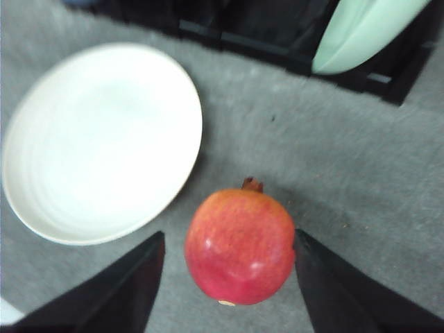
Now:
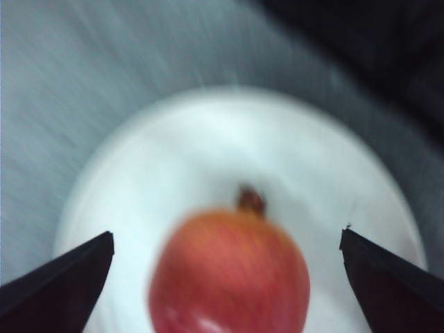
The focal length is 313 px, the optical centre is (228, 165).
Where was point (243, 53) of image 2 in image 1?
[104, 39]
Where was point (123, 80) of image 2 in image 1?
[40, 74]
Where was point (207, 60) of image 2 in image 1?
[85, 49]
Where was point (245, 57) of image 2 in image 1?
[105, 41]
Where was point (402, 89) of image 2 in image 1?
[180, 28]
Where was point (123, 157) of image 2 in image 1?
[42, 106]
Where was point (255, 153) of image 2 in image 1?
[119, 85]
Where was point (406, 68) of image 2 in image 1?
[173, 15]
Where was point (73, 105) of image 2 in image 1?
[13, 96]
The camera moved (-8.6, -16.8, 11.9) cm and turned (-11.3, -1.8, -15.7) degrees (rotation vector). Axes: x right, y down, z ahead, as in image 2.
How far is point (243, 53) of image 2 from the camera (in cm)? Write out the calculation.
Same point in image 1: (104, 39)
Lens distortion: small
Without the rotation = (104, 39) rotated by (11.3, 1.8, 15.7) degrees = (153, -70)
Parallax in y = -70 - 53 = -123 px
Pixels from centre = -70 - 165 = -235 px
Depth = (focal length * move down - pixels from centre * move ahead) / parallax = (313 * (-16.8) - (-235) * 11.9) / (-123) = (-5258.4 - (-2796.5)) / (-123) = -2461.9 / (-123) = 20.0 cm
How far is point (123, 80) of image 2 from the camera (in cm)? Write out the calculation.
Same point in image 1: (40, 74)
Lens distortion: small
Without the rotation = (40, 74) rotated by (11.3, 1.8, 15.7) degrees = (78, -47)
Parallax in y = -47 - 80 = -127 px
Pixels from centre = -47 - 165 = -212 px
Depth = (focal length * move down - pixels from centre * move ahead) / parallax = (313 * (-16.8) - (-212) * 11.9) / (-127) = (-5258.4 - (-2522.8)) / (-127) = -2735.6 / (-127) = 21.5 cm
